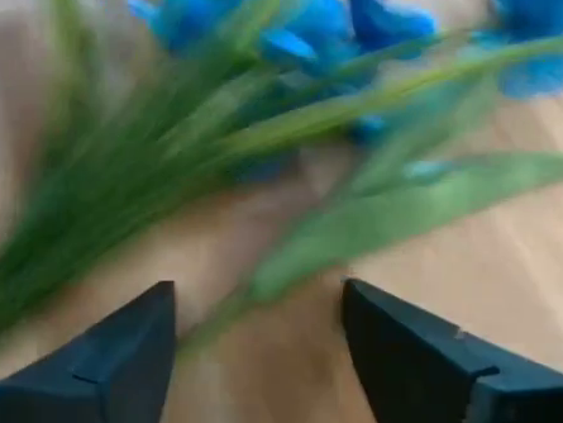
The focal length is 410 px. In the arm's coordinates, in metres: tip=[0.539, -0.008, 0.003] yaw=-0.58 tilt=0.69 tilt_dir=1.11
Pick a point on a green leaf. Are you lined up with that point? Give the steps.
Green leaf: pixel (385, 215)
Where the gripper would land if lowered straight down: (266, 297)
Gap right in the picture: about 0.030 m
Gap up in the picture: about 0.018 m
Picture right, in the arm's axes = (cos(yaw), sin(yaw)) = (cos(-0.58), sin(-0.58)) = (0.836, -0.548)
Picture up, in the arm's axes = (-sin(yaw), cos(yaw)) = (0.548, 0.836)
Move = gap right * picture right + gap up * picture up = 0.030 * (0.836, -0.548) + 0.018 * (0.548, 0.836) = (0.035, -0.001) m
Target = tip + move = (0.539, -0.008) + (0.035, -0.001) = (0.574, -0.009) m
Length of the move = sqrt(0.035^2 + (-0.001)^2) = 0.035 m
Lined up (within 0.02 m)? 0.035 >= 0.02, so no
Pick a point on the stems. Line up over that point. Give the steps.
Stems: pixel (74, 227)
Where the gripper would land if lowered straight down: (266, 297)
Gap right in the picture: about -0.053 m
Gap up in the picture: about 0.018 m
Picture right, in the arm's axes = (cos(yaw), sin(yaw)) = (cos(-0.58), sin(-0.58)) = (0.836, -0.548)
Picture up, in the arm's axes = (-sin(yaw), cos(yaw)) = (0.548, 0.836)
Move = gap right * picture right + gap up * picture up = -0.053 * (0.836, -0.548) + 0.018 * (0.548, 0.836) = (-0.034, 0.044) m
Target = tip + move = (0.539, -0.008) + (-0.034, 0.044) = (0.505, 0.036) m
Length of the move = sqrt((-0.034)^2 + 0.044^2) = 0.056 m
Already lined up (within 0.02 m)? 0.056 >= 0.02, so no
